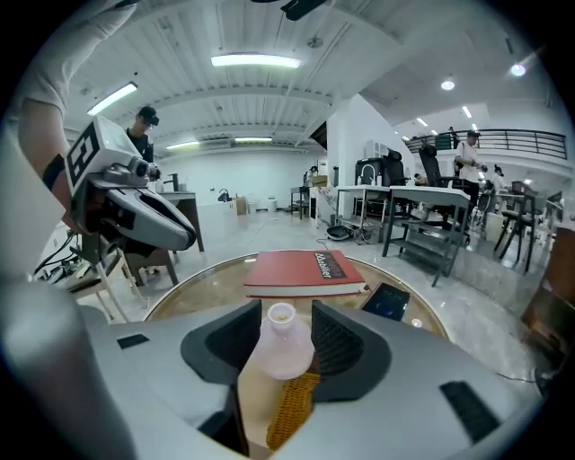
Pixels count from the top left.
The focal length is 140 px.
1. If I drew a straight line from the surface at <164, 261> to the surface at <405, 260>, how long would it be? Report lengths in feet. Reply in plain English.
7.7 feet
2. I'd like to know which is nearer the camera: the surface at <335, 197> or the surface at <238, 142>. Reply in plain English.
The surface at <335, 197> is closest.
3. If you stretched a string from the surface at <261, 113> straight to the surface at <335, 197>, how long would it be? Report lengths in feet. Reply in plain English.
About 10.1 feet apart.
